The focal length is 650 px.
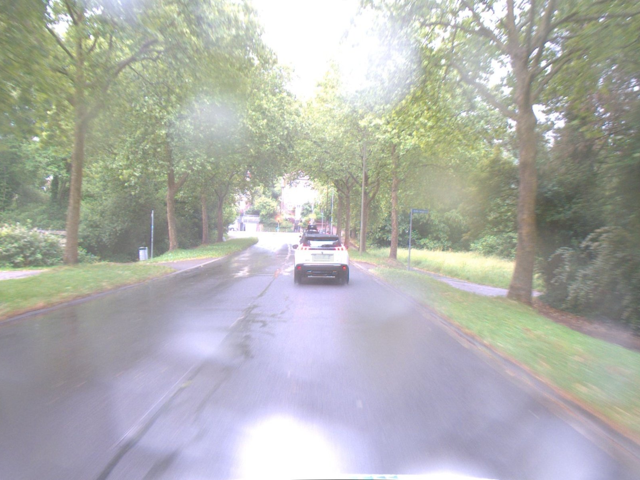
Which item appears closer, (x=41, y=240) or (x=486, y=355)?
(x=486, y=355)

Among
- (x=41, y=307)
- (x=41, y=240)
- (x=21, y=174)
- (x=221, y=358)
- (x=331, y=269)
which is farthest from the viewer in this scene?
(x=21, y=174)

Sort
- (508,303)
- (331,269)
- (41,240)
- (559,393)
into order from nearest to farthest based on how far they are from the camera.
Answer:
(559,393) < (508,303) < (331,269) < (41,240)

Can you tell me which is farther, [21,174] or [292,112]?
[21,174]

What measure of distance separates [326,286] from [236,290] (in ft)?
10.3

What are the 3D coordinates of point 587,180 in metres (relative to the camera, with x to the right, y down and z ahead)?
(11.61, -2.48, 27.62)

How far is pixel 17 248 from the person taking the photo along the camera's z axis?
124 ft

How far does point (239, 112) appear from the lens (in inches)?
1528

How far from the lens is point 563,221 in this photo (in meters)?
25.8

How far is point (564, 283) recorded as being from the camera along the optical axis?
25745 mm

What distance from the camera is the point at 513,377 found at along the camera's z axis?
7.15 metres

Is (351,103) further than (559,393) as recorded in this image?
Yes

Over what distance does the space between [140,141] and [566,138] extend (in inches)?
1140

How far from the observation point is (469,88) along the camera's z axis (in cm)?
2337

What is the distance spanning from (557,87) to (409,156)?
15016mm

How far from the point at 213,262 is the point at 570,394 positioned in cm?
2853

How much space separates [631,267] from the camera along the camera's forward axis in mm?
19315

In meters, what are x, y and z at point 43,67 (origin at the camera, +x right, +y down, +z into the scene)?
(-6.68, -3.96, 15.78)

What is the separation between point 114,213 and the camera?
47.7 m

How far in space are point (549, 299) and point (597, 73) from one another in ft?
53.1

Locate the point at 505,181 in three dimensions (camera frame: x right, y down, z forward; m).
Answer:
(7.80, -2.36, 26.97)

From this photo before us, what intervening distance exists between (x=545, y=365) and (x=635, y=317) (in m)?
14.2

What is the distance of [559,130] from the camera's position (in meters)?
26.8
